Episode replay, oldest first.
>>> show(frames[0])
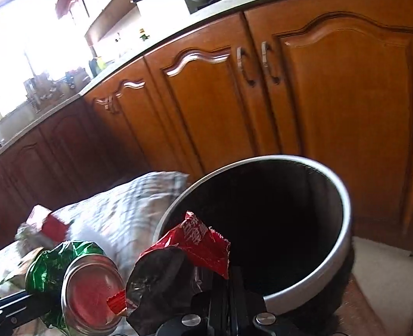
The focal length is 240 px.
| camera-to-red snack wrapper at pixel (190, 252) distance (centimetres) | 10 |
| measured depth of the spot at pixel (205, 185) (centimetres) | 31 |
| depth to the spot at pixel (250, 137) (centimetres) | 73 |
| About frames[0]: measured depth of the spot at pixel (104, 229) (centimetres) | 34 |
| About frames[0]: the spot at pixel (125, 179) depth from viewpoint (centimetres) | 169 |
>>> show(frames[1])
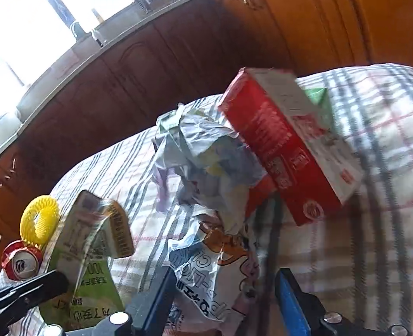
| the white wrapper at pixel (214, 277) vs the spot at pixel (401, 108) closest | white wrapper at pixel (214, 277) |
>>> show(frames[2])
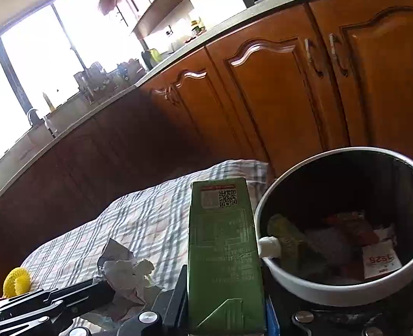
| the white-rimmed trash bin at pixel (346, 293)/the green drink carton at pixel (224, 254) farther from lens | white-rimmed trash bin |
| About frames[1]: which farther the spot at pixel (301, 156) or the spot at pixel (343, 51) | spot at pixel (343, 51) |
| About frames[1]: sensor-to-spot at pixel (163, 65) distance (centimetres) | 134 |
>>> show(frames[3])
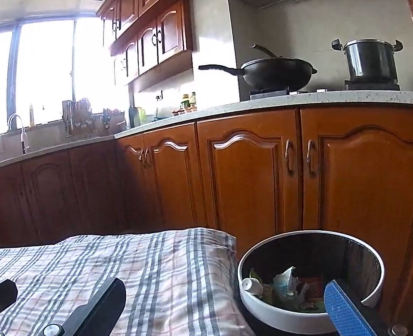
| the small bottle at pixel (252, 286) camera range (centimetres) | 23 |
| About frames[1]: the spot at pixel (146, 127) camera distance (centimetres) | 147 |
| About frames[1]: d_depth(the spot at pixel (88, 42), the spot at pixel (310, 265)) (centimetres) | 138 |
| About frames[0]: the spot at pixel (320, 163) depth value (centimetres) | 60 |
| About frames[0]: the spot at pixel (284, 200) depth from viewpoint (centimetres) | 31 |
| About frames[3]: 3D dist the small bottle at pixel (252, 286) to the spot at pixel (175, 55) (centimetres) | 153 |
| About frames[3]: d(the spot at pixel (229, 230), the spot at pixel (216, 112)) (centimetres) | 48 |
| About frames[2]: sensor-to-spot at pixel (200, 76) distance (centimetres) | 99 |
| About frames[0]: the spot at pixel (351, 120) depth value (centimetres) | 48 |
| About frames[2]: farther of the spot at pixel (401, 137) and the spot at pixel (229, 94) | spot at pixel (229, 94) |
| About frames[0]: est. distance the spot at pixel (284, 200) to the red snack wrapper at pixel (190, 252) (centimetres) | 23 |
